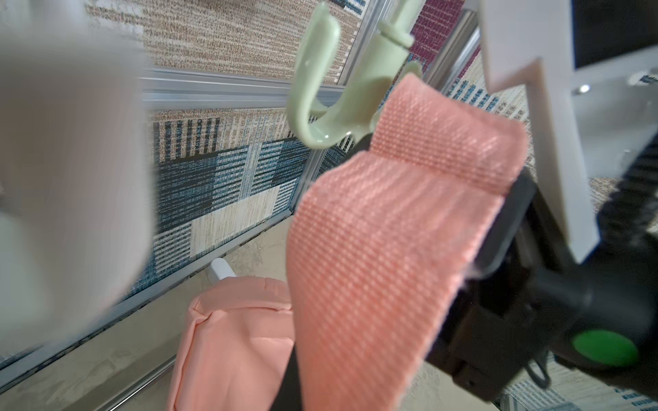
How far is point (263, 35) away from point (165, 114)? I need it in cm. About 17.1 cm, straight-line.
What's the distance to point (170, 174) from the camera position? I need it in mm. Maybe 357 mm.
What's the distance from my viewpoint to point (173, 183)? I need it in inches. About 14.5 in from the camera.
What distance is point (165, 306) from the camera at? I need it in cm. Around 42.8 cm.
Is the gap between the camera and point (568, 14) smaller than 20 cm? Yep
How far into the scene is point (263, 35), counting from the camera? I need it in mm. It's 333 mm away.
